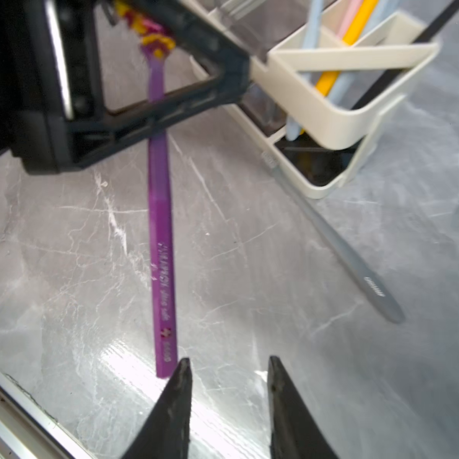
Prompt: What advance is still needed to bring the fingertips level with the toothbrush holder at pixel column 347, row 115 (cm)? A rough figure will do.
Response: Estimated 10 centimetres.

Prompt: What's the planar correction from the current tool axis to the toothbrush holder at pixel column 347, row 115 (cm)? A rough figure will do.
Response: It's 7 centimetres right and 7 centimetres up in the gripper's frame.

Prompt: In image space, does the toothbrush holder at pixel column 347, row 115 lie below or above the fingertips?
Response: The toothbrush holder at pixel column 347, row 115 appears above the fingertips in the picture.

